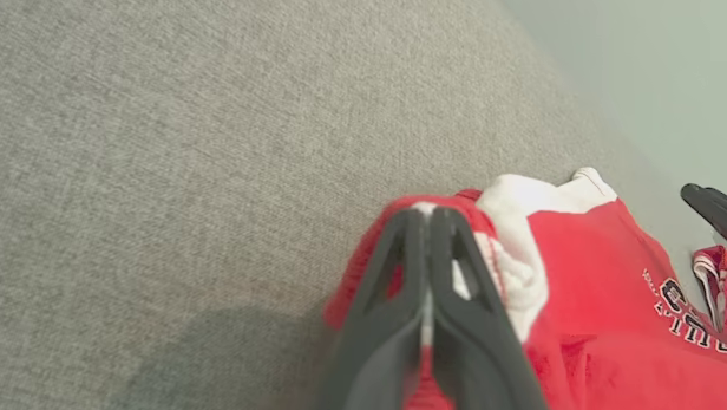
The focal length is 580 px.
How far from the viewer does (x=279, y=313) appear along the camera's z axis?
0.563ft

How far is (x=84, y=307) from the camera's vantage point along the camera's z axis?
13.8 cm

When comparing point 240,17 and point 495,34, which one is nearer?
point 240,17

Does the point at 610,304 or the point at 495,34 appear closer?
the point at 610,304

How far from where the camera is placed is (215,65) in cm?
18.8

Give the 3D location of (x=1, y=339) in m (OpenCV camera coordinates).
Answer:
(-0.075, 0.028, 0.125)

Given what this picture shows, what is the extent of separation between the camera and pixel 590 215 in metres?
0.285

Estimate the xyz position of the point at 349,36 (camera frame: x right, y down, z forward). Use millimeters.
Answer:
(-5, -72, 244)

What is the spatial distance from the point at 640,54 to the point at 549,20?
0.529ft

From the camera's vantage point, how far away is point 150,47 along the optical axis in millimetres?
174

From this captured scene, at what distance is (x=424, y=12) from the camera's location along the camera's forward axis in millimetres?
305

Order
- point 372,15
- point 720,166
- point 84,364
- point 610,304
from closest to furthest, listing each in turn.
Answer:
point 84,364, point 610,304, point 372,15, point 720,166

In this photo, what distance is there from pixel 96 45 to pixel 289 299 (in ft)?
0.293

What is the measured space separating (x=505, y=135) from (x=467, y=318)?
0.809 ft

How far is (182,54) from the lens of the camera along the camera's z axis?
7.10 inches

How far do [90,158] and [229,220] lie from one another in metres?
0.040

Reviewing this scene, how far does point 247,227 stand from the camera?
0.174 meters
